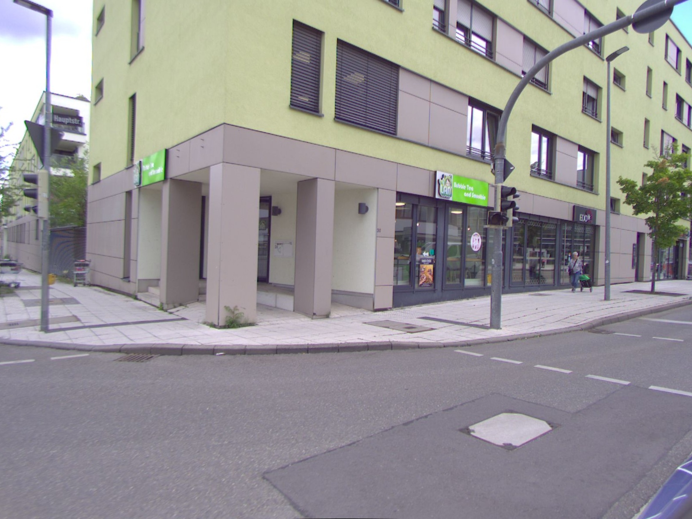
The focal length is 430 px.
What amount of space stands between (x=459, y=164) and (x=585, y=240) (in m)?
10.3

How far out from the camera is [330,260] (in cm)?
1030

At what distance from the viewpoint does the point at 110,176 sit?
1598 cm

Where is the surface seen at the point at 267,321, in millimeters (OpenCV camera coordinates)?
(-1715, 1290, 9341)

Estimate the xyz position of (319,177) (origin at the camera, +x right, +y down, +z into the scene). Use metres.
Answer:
(-0.62, -1.85, 10.03)

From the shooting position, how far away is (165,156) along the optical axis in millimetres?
10891

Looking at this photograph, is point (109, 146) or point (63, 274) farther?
point (63, 274)

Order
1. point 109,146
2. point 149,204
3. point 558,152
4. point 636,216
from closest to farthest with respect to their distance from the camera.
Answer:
1. point 149,204
2. point 109,146
3. point 558,152
4. point 636,216

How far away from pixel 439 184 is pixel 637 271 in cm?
1752

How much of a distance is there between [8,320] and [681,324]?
14935 millimetres

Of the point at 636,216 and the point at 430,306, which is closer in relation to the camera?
the point at 430,306

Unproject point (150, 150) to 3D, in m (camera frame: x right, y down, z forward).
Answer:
(-5.55, -2.99, 12.18)

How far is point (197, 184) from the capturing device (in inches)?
449

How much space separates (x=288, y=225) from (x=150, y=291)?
4.61 meters

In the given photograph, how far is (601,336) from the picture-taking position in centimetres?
837

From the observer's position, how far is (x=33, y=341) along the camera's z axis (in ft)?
24.0

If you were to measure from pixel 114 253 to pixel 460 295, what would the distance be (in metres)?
12.1

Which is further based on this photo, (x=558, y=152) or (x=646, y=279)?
(x=646, y=279)

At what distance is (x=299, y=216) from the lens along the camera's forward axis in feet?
34.8

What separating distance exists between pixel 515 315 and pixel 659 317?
4031mm

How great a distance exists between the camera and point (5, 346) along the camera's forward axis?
700 cm

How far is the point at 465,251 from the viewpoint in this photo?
14.1 meters

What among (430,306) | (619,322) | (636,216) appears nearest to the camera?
(619,322)
